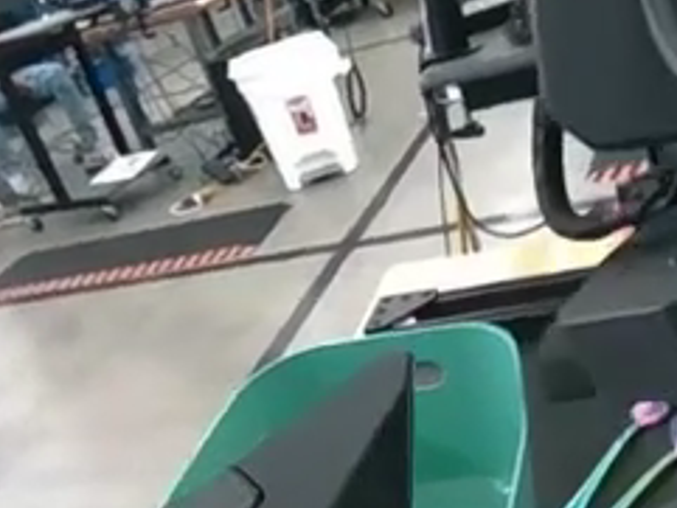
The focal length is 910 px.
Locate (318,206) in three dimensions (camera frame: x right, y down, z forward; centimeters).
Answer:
(-6.9, -20.1, 384.1)

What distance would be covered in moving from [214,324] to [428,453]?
2572 mm

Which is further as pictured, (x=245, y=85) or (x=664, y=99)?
(x=245, y=85)

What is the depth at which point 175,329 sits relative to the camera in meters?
3.21

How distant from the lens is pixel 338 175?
407.7cm

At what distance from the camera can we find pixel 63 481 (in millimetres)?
2565

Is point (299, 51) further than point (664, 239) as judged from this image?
Yes

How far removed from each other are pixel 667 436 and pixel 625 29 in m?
0.43

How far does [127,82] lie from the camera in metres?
4.89

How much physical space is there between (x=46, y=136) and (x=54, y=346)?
1.92m

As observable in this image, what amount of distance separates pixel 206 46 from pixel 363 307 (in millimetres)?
2588

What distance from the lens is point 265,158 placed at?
459.4 centimetres

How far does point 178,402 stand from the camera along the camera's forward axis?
2.73 m

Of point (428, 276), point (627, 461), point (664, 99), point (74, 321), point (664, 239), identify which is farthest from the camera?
point (74, 321)

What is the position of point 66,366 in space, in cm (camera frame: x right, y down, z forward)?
(-90.6, 37.8, 325.0)

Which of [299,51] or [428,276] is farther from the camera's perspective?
[299,51]

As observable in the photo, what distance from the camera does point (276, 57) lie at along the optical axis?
3.84 m

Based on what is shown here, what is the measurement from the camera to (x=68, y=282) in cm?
398.4

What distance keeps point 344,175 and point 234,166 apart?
2.393ft

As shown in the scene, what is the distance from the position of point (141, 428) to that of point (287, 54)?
5.859ft

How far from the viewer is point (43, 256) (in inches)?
171.55

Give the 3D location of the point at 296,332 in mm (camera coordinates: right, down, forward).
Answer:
(-120, 242, 2879)

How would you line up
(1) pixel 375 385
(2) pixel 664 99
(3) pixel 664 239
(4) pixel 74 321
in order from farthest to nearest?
(4) pixel 74 321 → (3) pixel 664 239 → (2) pixel 664 99 → (1) pixel 375 385
